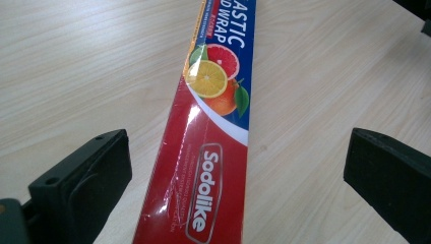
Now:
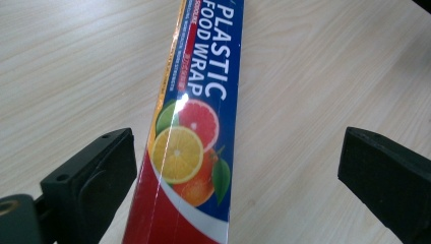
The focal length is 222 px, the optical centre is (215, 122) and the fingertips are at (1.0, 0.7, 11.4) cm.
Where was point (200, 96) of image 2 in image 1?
[224, 43]
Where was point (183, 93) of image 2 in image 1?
[210, 38]
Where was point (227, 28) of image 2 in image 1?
[244, 2]
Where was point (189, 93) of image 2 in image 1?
[215, 39]
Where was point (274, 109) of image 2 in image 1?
[282, 78]
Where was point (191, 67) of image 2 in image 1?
[216, 23]
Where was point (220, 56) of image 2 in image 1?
[239, 19]
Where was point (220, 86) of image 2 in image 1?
[239, 39]
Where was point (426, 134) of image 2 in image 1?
[418, 109]
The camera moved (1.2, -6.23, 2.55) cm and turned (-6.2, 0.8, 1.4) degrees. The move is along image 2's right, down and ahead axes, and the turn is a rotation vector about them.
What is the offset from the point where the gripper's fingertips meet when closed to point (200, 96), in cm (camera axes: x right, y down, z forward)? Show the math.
Match in image 1: (224, 43)
Lens distortion: small
Corrected for the turn = (224, 43) rotated by (6.2, -0.8, -1.4) degrees = (219, 15)
Shift in y = 15 − 96 = -81 px
Pixels from centre = 15 − 122 = -107 px
Depth = (focal length × move down − pixels from centre × move ahead) / shift = (222 × (-6.23) − (-107) × 2.55) / (-81) = (-1383.06 − (-272.85)) / (-81) = -1110.21 / (-81) = 13.7 cm
Right of the camera = (x − centre x) × depth / focal length = (200 − 215) × 13.7 / 222 = -0.9 cm
Down from the camera = (y − centre y) × depth / focal length = (96 − 122) × 13.7 / 222 = -1.6 cm
Offset = (right, down, depth) − fingertips = (-0.9, -1.6, 13.7) − (1.0, 0.7, 11.4) = (-1.9, -2.3, 2.3) cm
If I closed now, would that point be between the fingertips? no
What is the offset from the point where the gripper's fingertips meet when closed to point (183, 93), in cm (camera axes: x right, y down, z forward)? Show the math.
Match in image 1: (210, 38)
Lens distortion: small
Corrected for the turn = (210, 38) rotated by (6.2, -0.8, -1.4) degrees = (204, 9)
Shift in y = 9 − 93 = -84 px
Pixels from centre = 9 − 122 = -113 px
Depth = (focal length × move down − pixels from centre × move ahead) / shift = (222 × (-6.23) − (-113) × 2.55) / (-84) = (-1383.06 − (-288.15)) / (-84) = -1094.91 / (-84) = 13.0 cm
Right of the camera = (x − centre x) × depth / focal length = (183 − 215) × 13.0 / 222 = -1.9 cm
Down from the camera = (y − centre y) × depth / focal length = (93 − 122) × 13.0 / 222 = -1.7 cm
Offset = (right, down, depth) − fingertips = (-1.9, -1.7, 13.0) − (1.0, 0.7, 11.4) = (-2.9, -2.4, 1.6) cm
If I closed now, would that point be between the fingertips? no
